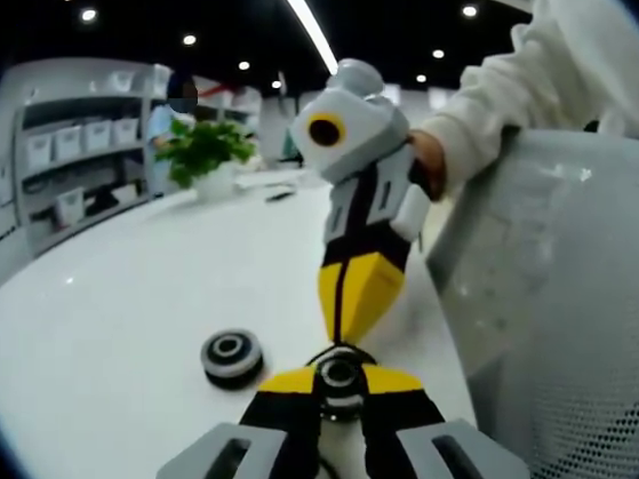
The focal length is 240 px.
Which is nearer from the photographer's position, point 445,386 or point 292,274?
point 445,386

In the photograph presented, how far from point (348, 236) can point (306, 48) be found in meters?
4.653

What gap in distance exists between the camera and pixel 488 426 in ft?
0.318

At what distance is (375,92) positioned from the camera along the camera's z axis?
0.493 feet

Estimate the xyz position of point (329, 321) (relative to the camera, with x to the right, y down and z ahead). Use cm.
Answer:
(0.6, 4.6, 13.2)

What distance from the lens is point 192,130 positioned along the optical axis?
0.695m

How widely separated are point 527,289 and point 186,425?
25.8 centimetres

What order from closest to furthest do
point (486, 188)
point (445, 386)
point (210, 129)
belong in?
point (445, 386), point (486, 188), point (210, 129)

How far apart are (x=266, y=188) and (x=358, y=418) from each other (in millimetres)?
927

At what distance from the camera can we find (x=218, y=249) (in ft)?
1.161

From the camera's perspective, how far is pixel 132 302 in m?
0.216

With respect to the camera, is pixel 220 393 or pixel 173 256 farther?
pixel 173 256

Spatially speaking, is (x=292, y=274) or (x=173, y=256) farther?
(x=173, y=256)

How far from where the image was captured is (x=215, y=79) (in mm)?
3204

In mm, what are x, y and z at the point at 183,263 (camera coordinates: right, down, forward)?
(-198, 32, 312)

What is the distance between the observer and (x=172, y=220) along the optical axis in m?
0.595

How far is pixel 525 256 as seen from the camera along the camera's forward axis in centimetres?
15.2

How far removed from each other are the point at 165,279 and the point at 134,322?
93mm

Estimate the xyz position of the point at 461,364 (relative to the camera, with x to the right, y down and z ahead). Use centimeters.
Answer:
(9.7, 8.4, 13.0)

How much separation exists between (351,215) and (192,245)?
0.324 metres

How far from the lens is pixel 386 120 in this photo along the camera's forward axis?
14.4cm

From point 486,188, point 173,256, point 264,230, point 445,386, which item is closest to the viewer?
point 445,386

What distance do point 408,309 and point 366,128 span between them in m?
0.151
